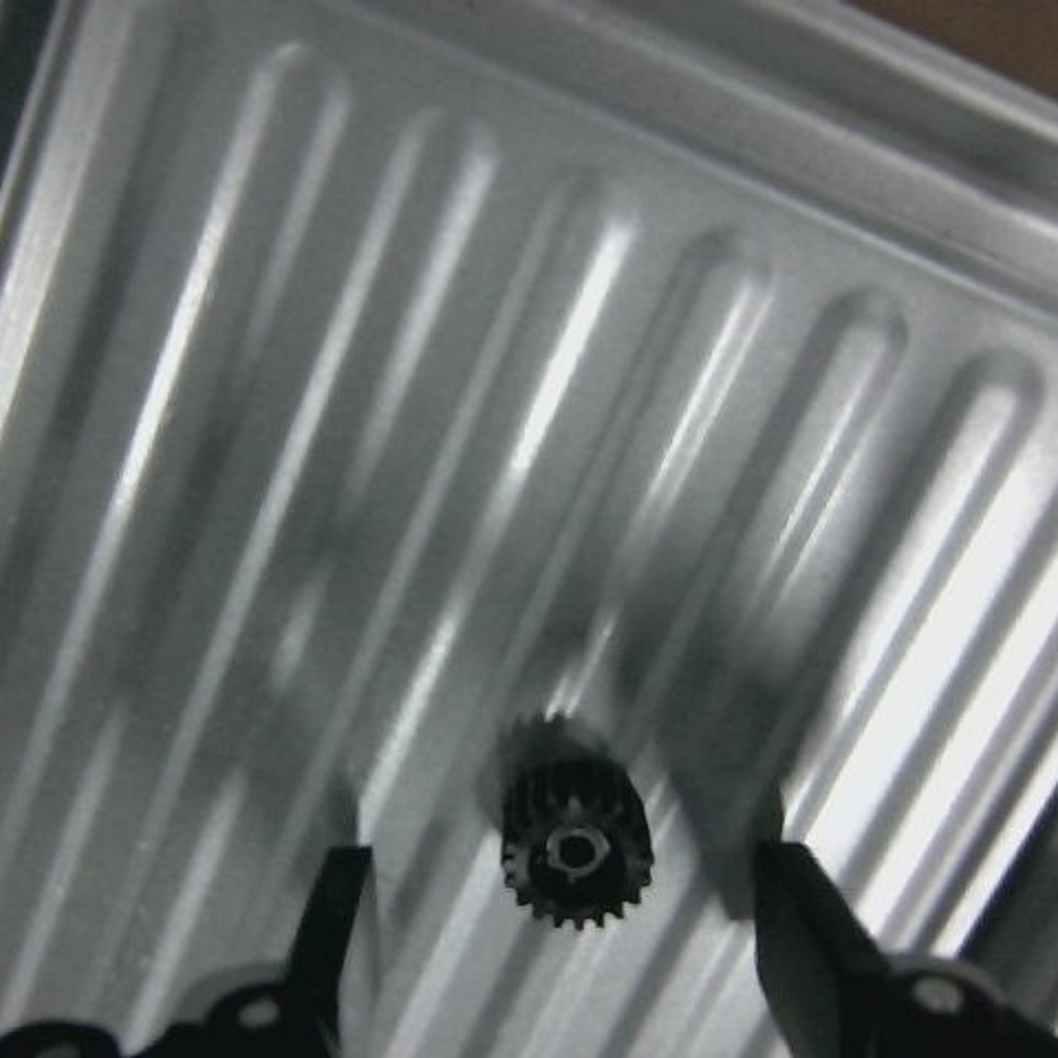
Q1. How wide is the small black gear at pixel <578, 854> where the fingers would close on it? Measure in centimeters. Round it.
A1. About 2 cm, judging by the image.

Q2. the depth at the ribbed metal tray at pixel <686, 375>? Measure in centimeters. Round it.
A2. Its depth is about 14 cm.

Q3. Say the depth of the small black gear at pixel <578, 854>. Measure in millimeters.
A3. 142 mm from the camera.

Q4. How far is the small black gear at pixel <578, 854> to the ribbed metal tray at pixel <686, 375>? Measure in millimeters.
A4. 68 mm

